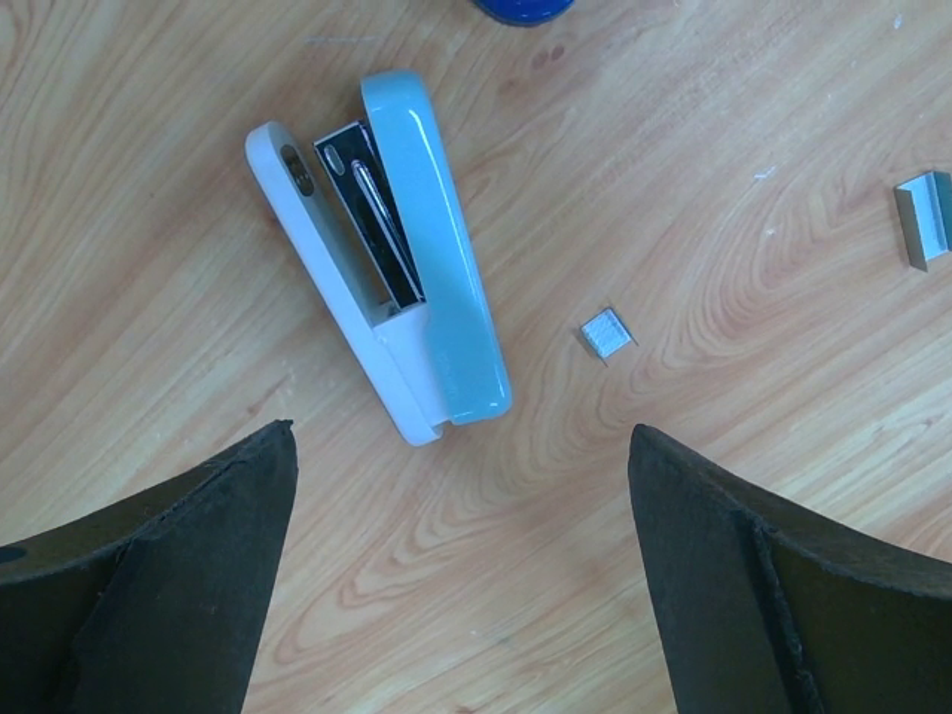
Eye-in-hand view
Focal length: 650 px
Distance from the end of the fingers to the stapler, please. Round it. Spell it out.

six centimetres

